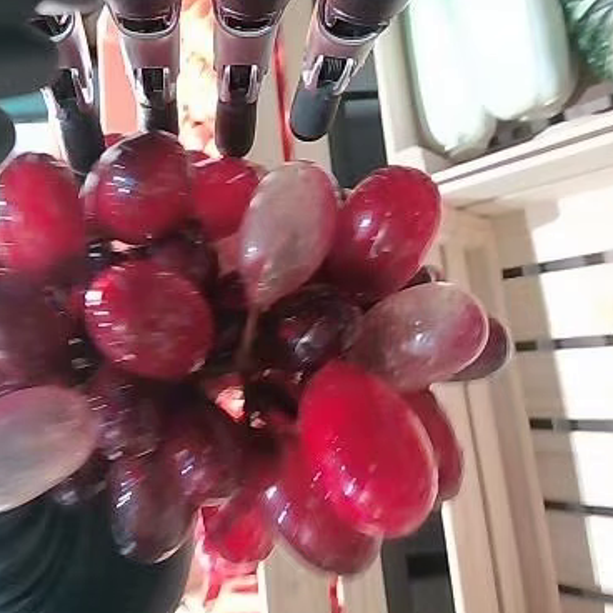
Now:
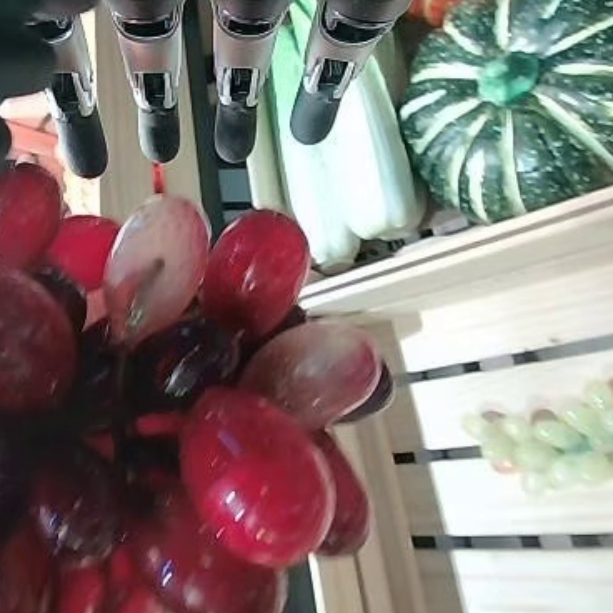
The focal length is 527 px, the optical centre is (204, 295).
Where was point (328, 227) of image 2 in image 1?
[462, 110]
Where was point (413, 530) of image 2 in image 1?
[532, 413]
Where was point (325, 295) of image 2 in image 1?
[453, 183]
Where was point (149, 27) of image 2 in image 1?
on the gripper
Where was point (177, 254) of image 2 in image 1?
moved
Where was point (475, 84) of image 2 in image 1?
out of view
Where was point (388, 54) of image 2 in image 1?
out of view
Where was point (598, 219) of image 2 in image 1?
out of view
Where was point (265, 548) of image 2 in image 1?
moved
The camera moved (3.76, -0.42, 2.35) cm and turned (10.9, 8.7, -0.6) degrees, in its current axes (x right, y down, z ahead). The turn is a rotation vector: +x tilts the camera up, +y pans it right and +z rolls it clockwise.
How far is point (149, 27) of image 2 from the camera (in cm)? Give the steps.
Match in image 1: it moves with the camera, so can't triangulate
Estimated depth ~ 12.8 cm
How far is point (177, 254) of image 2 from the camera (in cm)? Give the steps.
Match in image 1: it moved, so can't triangulate
Estimated depth ~ 10.1 cm
